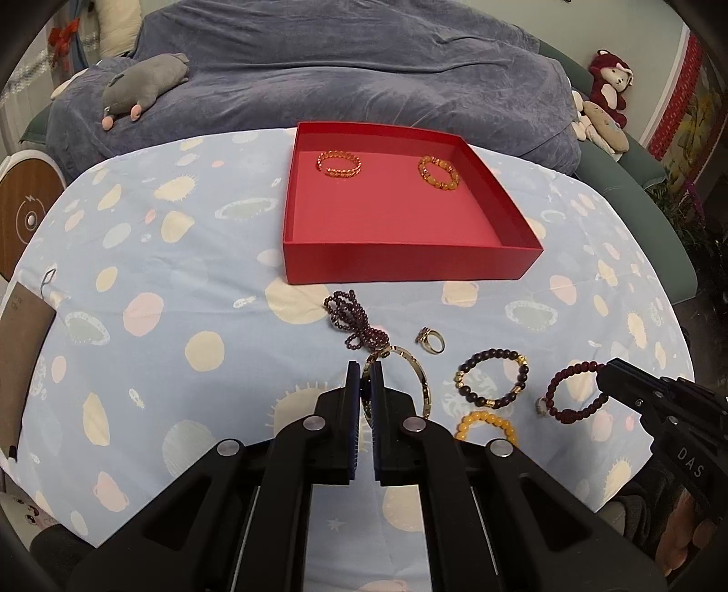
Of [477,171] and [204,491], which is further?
[477,171]

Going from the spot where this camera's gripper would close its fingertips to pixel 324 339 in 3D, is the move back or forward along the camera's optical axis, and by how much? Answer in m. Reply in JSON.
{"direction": "forward", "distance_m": 0.080}

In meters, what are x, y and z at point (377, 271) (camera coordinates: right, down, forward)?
(0.011, -0.020, 0.231)

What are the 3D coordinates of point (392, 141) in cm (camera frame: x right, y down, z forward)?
(4.0, -22.4, 36.2)

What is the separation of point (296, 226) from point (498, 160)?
1.361ft

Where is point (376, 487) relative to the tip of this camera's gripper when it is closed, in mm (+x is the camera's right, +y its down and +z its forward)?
(8, 93, 25)

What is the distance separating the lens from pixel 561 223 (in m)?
0.364

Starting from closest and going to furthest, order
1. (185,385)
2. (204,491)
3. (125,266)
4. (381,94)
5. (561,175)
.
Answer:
(204,491), (185,385), (125,266), (561,175), (381,94)

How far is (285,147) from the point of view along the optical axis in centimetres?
36.4

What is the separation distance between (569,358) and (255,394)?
293 mm

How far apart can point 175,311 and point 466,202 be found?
0.354m

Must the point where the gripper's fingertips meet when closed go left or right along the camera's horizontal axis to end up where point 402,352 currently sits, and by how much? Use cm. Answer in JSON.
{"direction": "right", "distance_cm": 2.9}

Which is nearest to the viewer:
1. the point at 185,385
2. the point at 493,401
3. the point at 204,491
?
the point at 204,491

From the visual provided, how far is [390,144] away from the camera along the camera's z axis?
0.364 metres

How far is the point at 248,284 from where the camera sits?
0.739 ft

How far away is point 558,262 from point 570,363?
14.9cm

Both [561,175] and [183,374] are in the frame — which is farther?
[561,175]

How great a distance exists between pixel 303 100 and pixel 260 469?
2.932ft

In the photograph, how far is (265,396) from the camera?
0.180m

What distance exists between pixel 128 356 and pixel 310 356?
16.3cm

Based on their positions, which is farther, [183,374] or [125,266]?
[125,266]

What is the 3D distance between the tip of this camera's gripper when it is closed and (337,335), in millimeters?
86

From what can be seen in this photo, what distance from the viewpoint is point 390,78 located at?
0.808m

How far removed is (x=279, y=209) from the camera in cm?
28.4

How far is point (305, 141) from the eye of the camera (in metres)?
0.344

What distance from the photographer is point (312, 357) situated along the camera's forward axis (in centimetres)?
20.1

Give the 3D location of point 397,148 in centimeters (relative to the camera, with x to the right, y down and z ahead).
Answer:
(4.9, -21.7, 37.2)
